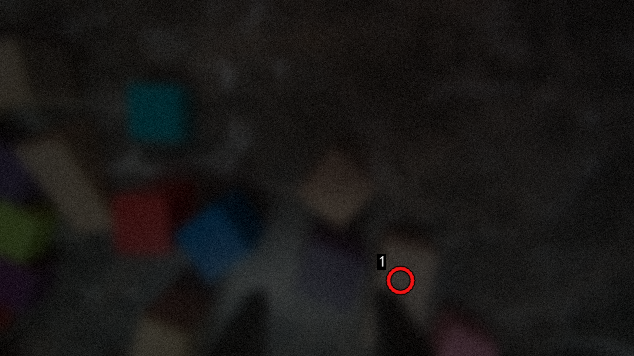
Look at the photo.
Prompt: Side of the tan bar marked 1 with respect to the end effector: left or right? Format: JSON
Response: {"result": "right"}

